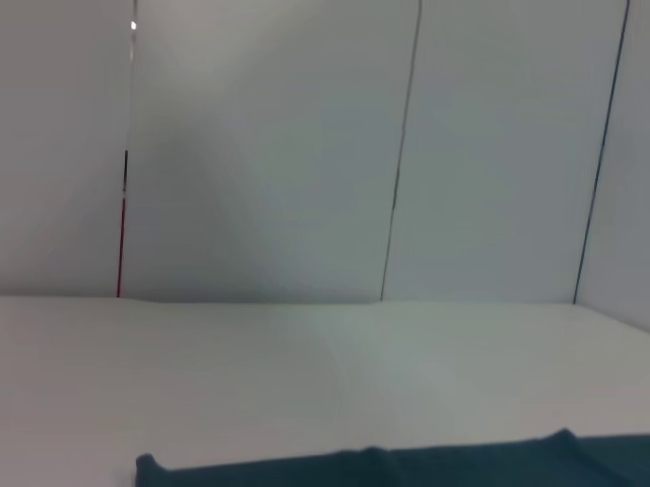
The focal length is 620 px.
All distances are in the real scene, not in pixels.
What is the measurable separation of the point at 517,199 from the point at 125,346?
67.8cm

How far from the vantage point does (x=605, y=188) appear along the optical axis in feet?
3.533

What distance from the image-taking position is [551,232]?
3.542 ft

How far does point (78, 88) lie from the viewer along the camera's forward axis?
2.586 ft

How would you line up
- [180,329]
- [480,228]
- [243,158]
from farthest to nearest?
[480,228]
[243,158]
[180,329]

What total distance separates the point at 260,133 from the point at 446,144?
29.9 centimetres

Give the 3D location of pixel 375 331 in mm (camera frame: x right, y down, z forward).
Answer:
(76, 113, 831)

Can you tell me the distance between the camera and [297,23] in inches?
33.70

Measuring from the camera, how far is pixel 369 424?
0.560 m

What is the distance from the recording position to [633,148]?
3.371ft

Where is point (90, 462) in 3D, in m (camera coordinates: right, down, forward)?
(-0.165, 0.156, 0.453)

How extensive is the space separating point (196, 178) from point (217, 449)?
17.98 inches

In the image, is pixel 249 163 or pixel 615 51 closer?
pixel 249 163

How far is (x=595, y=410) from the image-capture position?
0.651 meters

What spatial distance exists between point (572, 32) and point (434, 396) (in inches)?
27.06

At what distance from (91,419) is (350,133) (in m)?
0.556

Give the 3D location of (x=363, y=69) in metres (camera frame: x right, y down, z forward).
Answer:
(0.064, -0.259, 0.899)

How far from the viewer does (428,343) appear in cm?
80.7

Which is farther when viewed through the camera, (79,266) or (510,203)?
(510,203)

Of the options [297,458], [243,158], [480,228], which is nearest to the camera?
[297,458]

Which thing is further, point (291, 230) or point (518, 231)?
point (518, 231)

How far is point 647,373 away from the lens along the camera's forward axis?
30.99 inches

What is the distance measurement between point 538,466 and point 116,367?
0.403 meters
